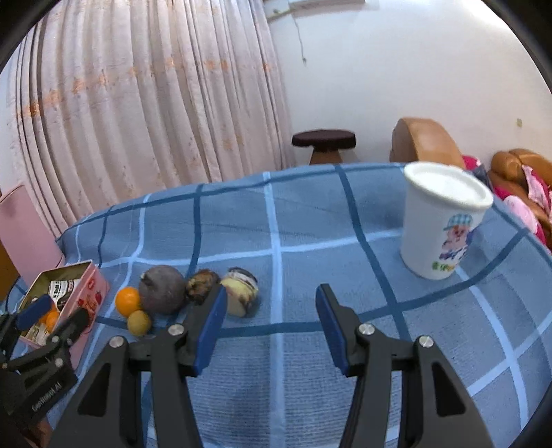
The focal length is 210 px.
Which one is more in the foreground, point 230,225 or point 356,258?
Point 356,258

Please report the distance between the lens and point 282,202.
About 27.2 cm

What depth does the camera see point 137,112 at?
About 87.1 cm

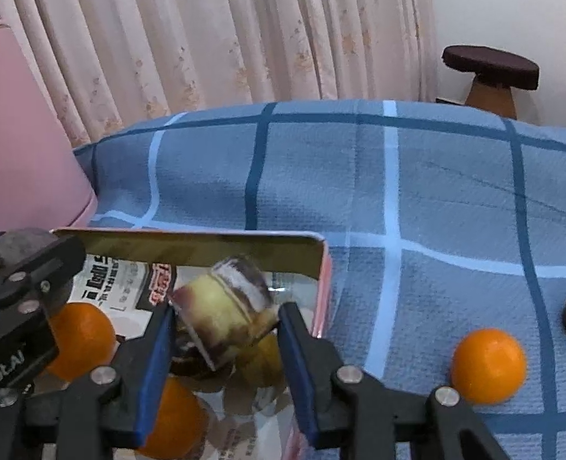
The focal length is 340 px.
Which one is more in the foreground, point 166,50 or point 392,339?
Point 392,339

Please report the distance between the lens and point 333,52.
About 133.4 cm

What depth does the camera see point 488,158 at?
About 21.3 cm

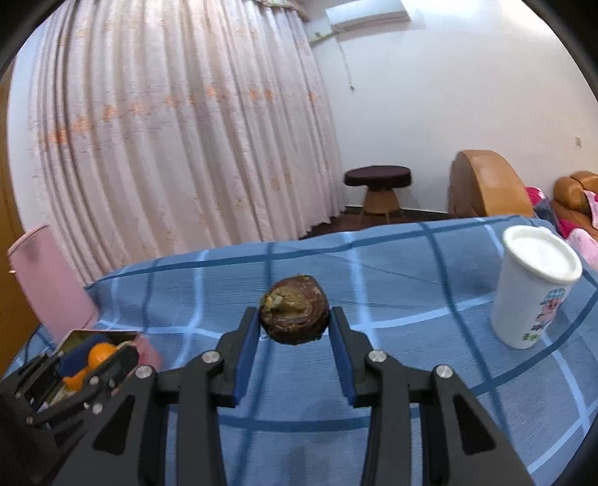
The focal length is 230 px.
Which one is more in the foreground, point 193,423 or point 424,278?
Point 193,423

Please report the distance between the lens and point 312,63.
About 170.2 cm

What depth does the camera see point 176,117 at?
About 94.8 cm

